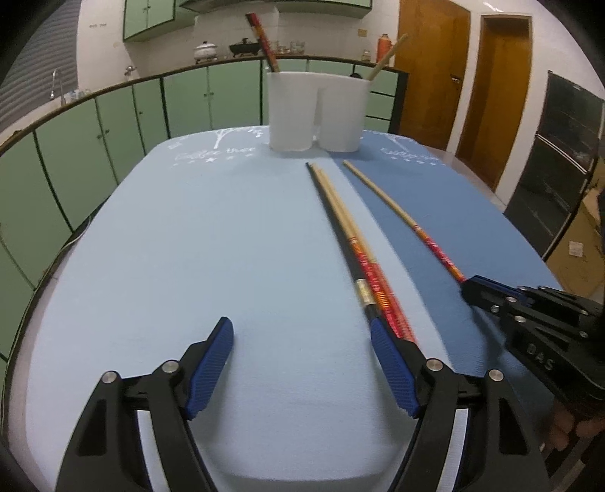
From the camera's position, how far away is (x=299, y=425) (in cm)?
9.1

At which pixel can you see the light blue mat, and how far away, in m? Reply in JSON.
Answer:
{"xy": [188, 246], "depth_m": 0.172}

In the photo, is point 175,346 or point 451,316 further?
point 451,316

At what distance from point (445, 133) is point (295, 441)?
307.4 centimetres

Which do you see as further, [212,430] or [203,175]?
[203,175]

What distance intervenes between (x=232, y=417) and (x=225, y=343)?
0.040 m

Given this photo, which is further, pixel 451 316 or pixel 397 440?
pixel 451 316

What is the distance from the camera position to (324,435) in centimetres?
8.7

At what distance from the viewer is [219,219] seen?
197 mm

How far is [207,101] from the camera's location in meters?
1.546

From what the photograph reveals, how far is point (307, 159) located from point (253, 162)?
7.3 centimetres

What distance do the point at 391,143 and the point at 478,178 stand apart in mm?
2212

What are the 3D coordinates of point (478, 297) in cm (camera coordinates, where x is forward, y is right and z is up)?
(13.2, 12.8, -2.9)

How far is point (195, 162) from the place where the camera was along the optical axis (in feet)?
0.946

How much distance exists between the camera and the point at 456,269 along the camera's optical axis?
0.163 m

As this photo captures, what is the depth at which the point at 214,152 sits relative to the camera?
0.313 meters

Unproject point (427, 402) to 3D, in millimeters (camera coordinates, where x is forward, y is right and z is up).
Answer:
(54, 39, -45)

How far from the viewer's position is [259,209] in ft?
0.686
